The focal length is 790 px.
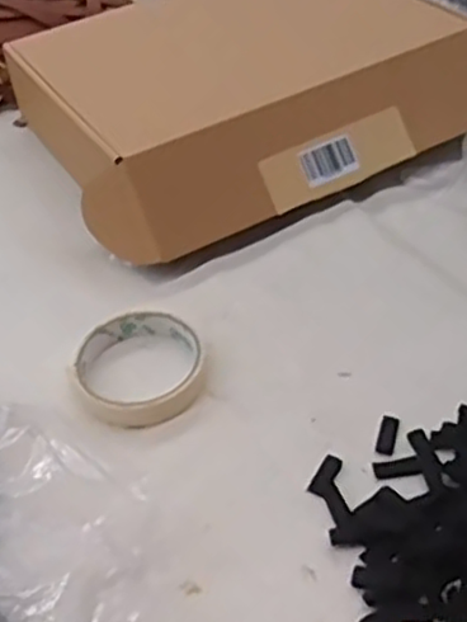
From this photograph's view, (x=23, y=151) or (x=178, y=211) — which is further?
(x=23, y=151)

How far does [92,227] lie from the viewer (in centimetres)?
61.3

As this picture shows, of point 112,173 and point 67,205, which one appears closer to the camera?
point 112,173

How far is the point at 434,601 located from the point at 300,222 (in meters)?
0.311

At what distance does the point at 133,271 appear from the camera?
60.6 cm

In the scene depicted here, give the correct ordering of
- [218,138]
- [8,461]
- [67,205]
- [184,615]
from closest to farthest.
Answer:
[8,461], [184,615], [218,138], [67,205]

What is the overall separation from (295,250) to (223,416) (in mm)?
161

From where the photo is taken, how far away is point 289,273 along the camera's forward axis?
0.597m

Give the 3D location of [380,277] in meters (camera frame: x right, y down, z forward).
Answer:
(0.108, -0.026, 0.594)

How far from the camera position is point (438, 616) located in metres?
0.394

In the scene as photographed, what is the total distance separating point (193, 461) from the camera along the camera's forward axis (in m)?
0.482

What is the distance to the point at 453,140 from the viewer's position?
2.244ft

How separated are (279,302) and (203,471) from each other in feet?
0.494

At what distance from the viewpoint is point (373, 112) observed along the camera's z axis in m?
0.662

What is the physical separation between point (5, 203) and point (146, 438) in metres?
0.305

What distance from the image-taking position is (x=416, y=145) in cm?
67.6

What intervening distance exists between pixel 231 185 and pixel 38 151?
23.3 cm

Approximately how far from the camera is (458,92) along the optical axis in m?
0.691

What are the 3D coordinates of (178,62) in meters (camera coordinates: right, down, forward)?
(-0.054, -0.243, 0.761)

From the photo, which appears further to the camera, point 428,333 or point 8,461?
point 428,333

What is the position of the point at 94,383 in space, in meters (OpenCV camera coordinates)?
(-0.093, 0.048, 0.533)

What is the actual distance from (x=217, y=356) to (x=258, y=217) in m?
0.134

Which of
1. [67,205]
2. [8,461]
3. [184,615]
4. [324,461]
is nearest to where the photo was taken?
[8,461]
